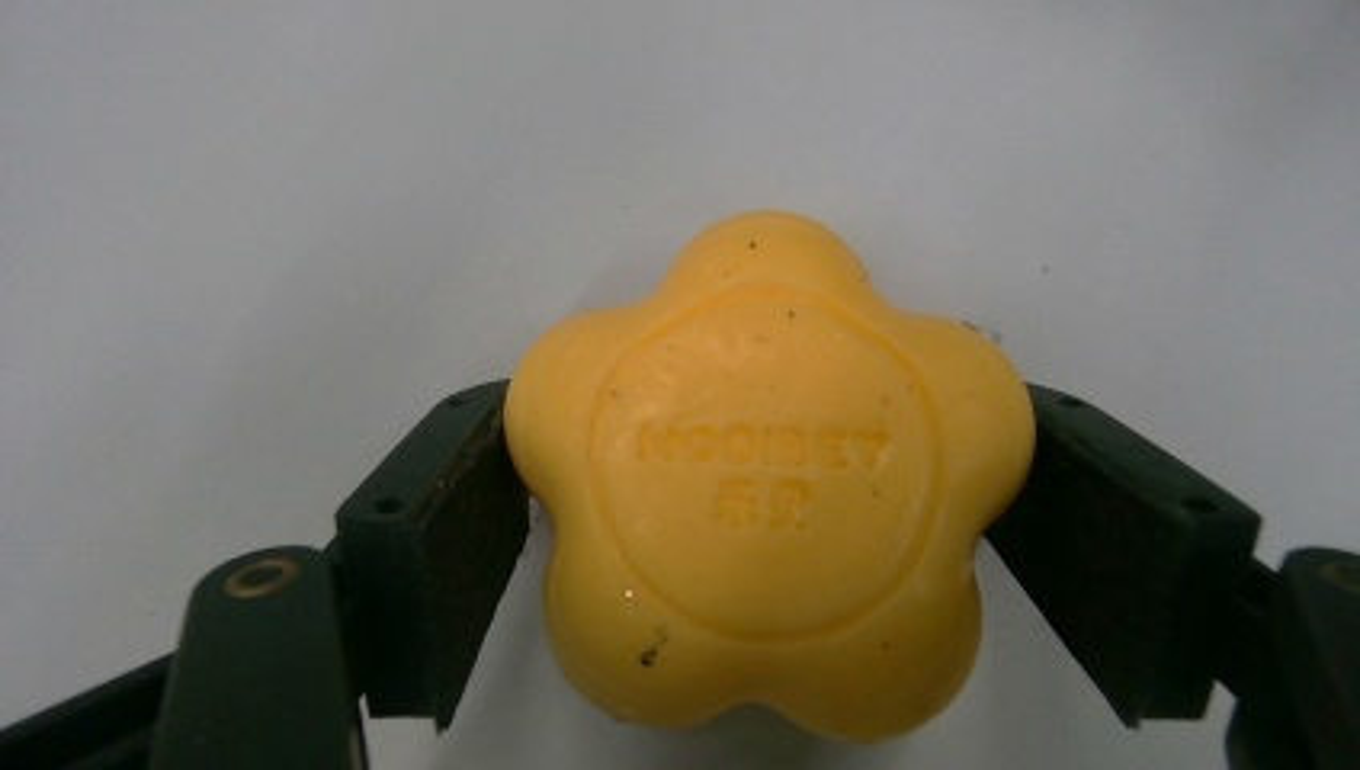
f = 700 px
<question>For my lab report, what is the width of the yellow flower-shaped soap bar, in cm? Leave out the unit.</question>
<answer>5.3</answer>
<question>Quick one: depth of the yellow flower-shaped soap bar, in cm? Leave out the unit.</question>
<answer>6.6</answer>
